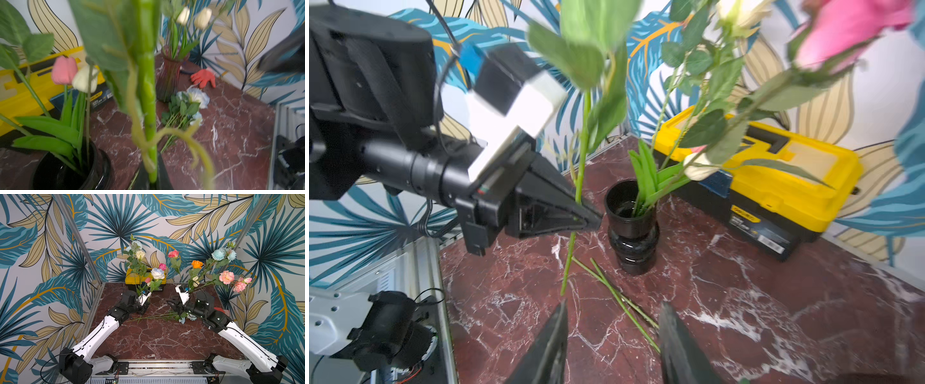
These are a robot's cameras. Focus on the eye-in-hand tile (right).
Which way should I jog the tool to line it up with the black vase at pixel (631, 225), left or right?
Right.
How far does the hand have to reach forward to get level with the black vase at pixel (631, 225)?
22.8 centimeters.
